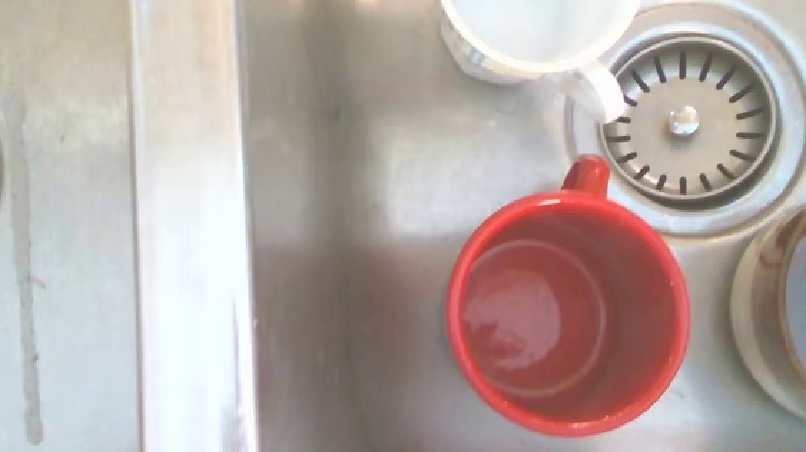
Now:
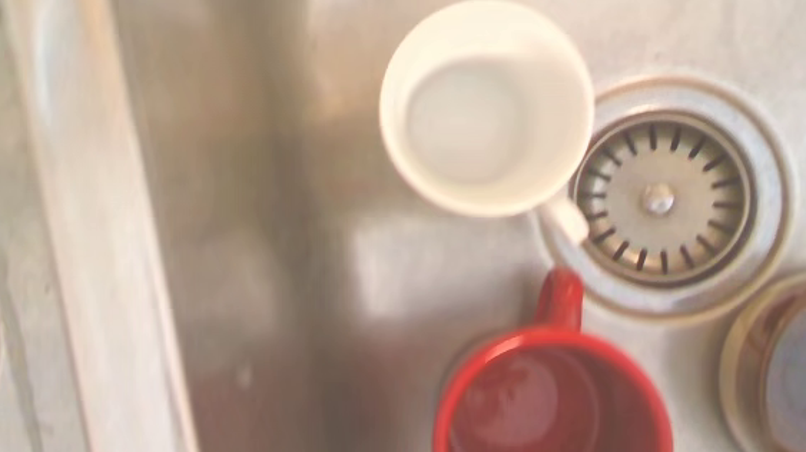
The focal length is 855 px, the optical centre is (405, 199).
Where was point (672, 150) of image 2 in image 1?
[700, 79]
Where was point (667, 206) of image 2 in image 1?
[692, 129]
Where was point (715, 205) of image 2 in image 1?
[738, 135]
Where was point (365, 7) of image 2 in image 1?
out of view
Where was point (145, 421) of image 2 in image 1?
[198, 128]
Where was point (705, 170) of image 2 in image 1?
[731, 101]
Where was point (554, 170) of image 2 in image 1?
[598, 41]
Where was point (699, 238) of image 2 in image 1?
[720, 167]
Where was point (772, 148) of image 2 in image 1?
[799, 81]
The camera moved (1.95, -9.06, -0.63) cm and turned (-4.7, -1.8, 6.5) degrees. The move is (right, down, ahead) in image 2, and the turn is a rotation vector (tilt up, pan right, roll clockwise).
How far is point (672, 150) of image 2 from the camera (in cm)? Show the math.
In image 1: (700, 79)
Lens distortion: small
Corrected for the turn = (700, 79) rotated by (4.7, 1.8, -6.5) degrees = (716, -31)
Disparity in y = -31 - 150 = -181 px
Pixels from centre = -31 - 199 = -230 px
Depth = (focal length · move down - pixels from centre · move ahead) / disparity = (855 · (-9.06) - (-230) · (-0.63)) / (-181) = (-7746.3 - 144.9) / (-181) = -7891.2 / (-181) = 43.6 cm
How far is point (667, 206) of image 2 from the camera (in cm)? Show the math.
In image 1: (692, 129)
Lens distortion: small
Corrected for the turn = (692, 129) rotated by (4.7, 1.8, -6.5) degrees = (712, 22)
Disparity in y = 22 - 206 = -184 px
Pixels from centre = 22 - 199 = -177 px
Depth = (focal length · move down - pixels from centre · move ahead) / disparity = (855 · (-9.06) - (-177) · (-0.63)) / (-184) = (-7746.3 - 111.51) / (-184) = -7857.81 / (-184) = 42.7 cm
